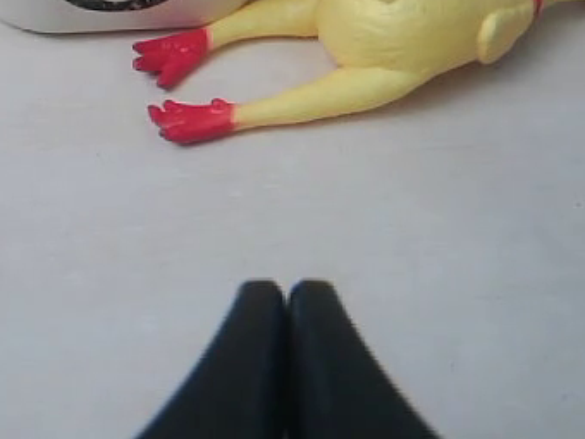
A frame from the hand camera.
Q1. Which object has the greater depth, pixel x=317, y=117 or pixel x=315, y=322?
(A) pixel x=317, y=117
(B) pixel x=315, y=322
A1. A

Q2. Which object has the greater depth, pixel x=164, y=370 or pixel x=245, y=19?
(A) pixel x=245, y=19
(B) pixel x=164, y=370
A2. A

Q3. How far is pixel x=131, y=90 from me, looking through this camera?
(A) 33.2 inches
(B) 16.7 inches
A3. B

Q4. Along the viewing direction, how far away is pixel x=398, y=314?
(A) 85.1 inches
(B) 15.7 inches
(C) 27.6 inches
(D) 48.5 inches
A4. B

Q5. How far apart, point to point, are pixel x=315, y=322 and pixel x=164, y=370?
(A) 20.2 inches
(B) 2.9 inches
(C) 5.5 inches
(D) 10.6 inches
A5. D

